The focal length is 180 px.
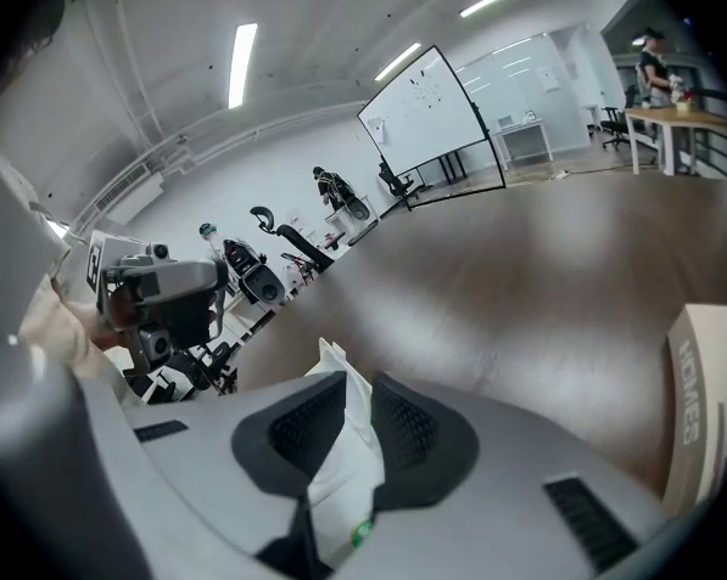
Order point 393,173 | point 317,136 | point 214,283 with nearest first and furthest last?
point 214,283
point 393,173
point 317,136

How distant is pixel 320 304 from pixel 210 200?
3.415m

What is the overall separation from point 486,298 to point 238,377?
0.537 m

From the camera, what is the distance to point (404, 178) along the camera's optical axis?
398.3 centimetres

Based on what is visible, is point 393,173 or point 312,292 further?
point 393,173

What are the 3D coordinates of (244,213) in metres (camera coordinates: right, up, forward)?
(-2.041, 1.300, 2.662)

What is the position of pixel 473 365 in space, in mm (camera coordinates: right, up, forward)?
(106, -74, 158)

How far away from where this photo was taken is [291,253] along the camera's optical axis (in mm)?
3191

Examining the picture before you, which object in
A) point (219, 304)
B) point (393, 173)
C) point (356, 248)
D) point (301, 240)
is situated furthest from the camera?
point (393, 173)

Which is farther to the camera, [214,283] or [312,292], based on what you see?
[312,292]

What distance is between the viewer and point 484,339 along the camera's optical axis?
17.0 cm

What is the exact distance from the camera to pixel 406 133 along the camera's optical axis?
4.803 ft

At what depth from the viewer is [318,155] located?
320.3 cm

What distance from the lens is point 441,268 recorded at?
0.996 ft

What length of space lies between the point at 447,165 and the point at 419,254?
483.2 centimetres

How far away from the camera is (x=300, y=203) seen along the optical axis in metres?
3.164

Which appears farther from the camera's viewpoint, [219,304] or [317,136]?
[317,136]

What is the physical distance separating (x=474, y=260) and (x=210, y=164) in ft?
13.034

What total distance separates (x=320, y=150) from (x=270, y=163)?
3.650 feet

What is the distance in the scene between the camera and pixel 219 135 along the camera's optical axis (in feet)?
6.738

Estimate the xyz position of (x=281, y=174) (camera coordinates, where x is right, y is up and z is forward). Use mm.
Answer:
(-1523, 2152, 2901)

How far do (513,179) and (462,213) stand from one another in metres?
3.114

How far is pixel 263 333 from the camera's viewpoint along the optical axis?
512mm
